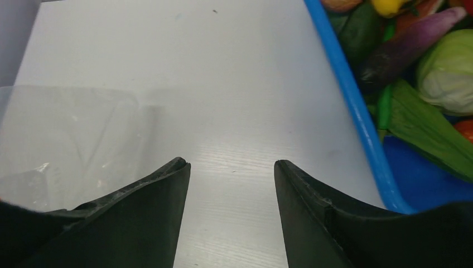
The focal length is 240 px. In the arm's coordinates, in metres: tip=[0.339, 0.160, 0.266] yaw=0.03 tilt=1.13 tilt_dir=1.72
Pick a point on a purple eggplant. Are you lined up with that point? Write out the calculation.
Purple eggplant: pixel (410, 39)
Going straight down, the gripper lands at: (272, 181)
Error right in the image ~ 0.175 m
Error up in the image ~ 0.152 m
Image right, in the arm's axes = (cos(yaw), sin(yaw)) = (cos(0.03), sin(0.03)) = (1.000, 0.030)
Image up, in the arm's axes = (-sin(yaw), cos(yaw)) = (-0.030, 1.000)
Move = error right * image right + error up * image up = 0.175 * (1.000, 0.030) + 0.152 * (-0.030, 1.000) = (0.170, 0.157) m
Target = tip + move = (0.339, 0.160) + (0.170, 0.157) = (0.509, 0.317) m
Length of the move = sqrt(0.170**2 + 0.157**2) = 0.231 m
Lined up (within 0.02 m)? 0.231 >= 0.02, so no
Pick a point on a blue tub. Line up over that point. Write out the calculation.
Blue tub: pixel (357, 111)
Going straight down, the gripper lands at: (272, 181)
Error right in the image ~ 0.108 m
Error up in the image ~ 0.069 m
Image right, in the arm's axes = (cos(yaw), sin(yaw)) = (cos(0.03), sin(0.03)) = (1.000, 0.030)
Image up, in the arm's axes = (-sin(yaw), cos(yaw)) = (-0.030, 1.000)
Move = error right * image right + error up * image up = 0.108 * (1.000, 0.030) + 0.069 * (-0.030, 1.000) = (0.106, 0.072) m
Target = tip + move = (0.339, 0.160) + (0.106, 0.072) = (0.445, 0.232) m
Length of the move = sqrt(0.106**2 + 0.072**2) = 0.128 m
Already lined up (within 0.02 m)? 0.128 >= 0.02, so no
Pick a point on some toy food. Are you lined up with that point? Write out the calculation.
Toy food: pixel (446, 72)
Going straight down, the gripper lands at: (272, 181)
Error right in the image ~ 0.207 m
Error up in the image ~ 0.111 m
Image right, in the arm's axes = (cos(yaw), sin(yaw)) = (cos(0.03), sin(0.03)) = (1.000, 0.030)
Image up, in the arm's axes = (-sin(yaw), cos(yaw)) = (-0.030, 1.000)
Move = error right * image right + error up * image up = 0.207 * (1.000, 0.030) + 0.111 * (-0.030, 1.000) = (0.204, 0.117) m
Target = tip + move = (0.339, 0.160) + (0.204, 0.117) = (0.543, 0.277) m
Length of the move = sqrt(0.204**2 + 0.117**2) = 0.235 m
Lined up (within 0.02 m)? 0.235 >= 0.02, so no
